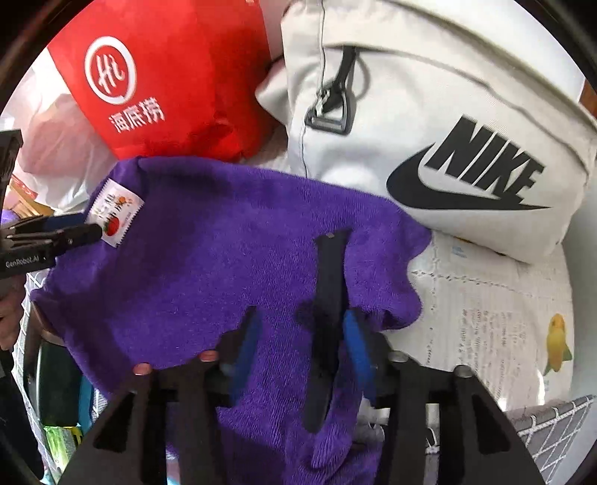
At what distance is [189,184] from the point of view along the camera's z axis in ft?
0.659

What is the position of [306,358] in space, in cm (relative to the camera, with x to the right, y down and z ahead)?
(0.2, 6.7, 13.7)

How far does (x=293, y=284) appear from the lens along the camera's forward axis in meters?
0.162

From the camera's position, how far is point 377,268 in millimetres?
127

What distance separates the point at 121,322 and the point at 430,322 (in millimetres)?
257

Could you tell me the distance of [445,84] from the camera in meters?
0.087

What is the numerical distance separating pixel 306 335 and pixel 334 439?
0.071 metres

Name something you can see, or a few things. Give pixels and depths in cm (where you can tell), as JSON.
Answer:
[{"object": "white tablecloth", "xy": [496, 310], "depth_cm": 13.8}, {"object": "grey quilted cloth", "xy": [552, 425]}, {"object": "Nike bag", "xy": [448, 131], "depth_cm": 10.3}]

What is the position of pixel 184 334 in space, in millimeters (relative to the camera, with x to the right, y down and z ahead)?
(-89, 60, 148)

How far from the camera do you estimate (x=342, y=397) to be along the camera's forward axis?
101mm

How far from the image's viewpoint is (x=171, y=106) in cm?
14.7

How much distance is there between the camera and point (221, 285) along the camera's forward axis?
16.5 centimetres

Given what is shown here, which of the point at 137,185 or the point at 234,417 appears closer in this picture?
the point at 234,417

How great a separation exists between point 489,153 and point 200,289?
8.92 inches

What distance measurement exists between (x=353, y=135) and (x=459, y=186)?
0.077 meters

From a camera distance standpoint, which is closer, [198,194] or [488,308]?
[488,308]

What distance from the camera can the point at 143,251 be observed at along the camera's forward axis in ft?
0.604
